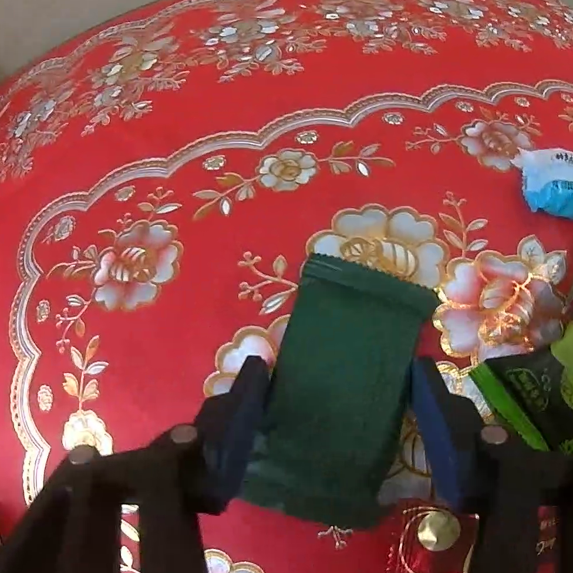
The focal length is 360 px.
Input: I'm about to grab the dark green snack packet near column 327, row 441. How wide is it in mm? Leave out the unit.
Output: 46
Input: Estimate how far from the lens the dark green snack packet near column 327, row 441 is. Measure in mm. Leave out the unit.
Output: 108
